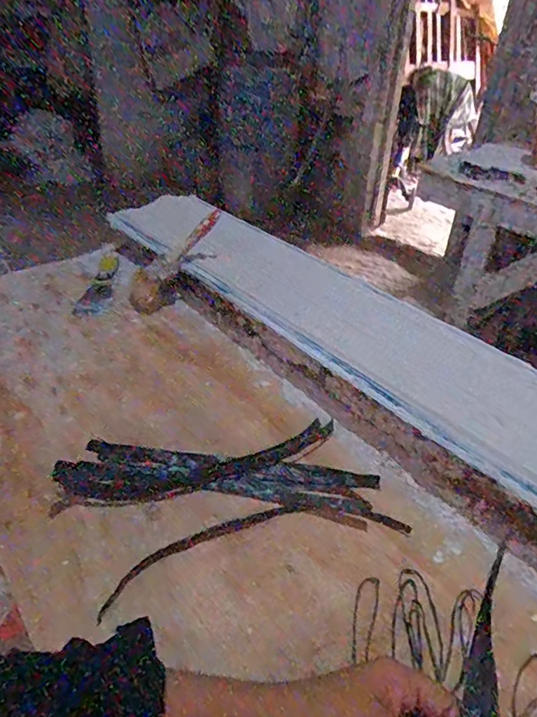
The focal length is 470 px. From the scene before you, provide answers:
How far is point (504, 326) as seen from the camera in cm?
131.5

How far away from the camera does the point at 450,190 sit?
1.31 m

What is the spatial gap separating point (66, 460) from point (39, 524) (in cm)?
6.2

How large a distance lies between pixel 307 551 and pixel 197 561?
0.10 metres

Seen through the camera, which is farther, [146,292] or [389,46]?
[389,46]

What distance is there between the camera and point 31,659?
0.32 meters

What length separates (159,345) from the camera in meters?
0.66

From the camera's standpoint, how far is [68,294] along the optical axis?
0.82 meters

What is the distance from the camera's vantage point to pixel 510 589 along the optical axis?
410 mm

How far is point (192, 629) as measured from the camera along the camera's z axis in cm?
37.8

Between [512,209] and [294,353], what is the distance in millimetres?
929

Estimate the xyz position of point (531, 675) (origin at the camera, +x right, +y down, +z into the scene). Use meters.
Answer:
(0.199, 0.240, 0.364)

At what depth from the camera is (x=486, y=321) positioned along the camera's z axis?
1358 millimetres

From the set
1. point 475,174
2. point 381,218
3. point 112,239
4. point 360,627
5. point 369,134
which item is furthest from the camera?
point 381,218

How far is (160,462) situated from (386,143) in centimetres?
234.1

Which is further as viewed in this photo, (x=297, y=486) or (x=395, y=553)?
(x=297, y=486)

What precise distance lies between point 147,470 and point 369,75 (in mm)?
2377

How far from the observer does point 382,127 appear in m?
2.27

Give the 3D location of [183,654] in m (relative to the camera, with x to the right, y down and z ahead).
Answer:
(-0.065, 0.226, 0.362)

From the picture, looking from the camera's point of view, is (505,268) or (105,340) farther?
(505,268)

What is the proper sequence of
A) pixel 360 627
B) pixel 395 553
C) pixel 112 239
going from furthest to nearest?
pixel 112 239 → pixel 395 553 → pixel 360 627

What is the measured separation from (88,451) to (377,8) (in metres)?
2.35

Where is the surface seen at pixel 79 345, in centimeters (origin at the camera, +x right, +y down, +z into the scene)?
(-26.1, -1.7, 64.5)
